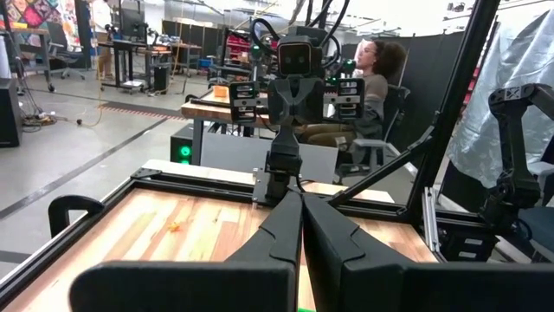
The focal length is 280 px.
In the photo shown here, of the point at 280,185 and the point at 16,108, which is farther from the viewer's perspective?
the point at 16,108

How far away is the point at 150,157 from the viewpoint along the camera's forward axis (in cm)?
303.9

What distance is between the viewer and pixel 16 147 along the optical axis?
109.06 inches

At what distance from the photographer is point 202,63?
5.354 m

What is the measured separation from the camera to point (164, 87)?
5.576m

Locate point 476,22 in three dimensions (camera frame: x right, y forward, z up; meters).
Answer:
(0.410, 0.575, 0.282)

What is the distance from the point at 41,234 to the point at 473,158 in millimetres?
3397

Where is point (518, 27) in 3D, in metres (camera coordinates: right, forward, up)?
(1.936, 2.245, 1.059)

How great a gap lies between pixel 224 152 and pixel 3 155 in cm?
241.9

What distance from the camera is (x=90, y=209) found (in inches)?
22.14

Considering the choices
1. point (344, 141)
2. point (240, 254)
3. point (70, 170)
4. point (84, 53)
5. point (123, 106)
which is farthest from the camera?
point (84, 53)

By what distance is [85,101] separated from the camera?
4.642 m

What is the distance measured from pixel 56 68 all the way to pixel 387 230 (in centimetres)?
687.5

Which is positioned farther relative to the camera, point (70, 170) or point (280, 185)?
point (70, 170)

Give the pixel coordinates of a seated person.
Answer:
(368,74)

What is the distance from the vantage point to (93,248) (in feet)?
1.630

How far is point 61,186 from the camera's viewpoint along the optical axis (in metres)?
2.252

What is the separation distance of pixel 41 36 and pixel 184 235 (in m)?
6.193
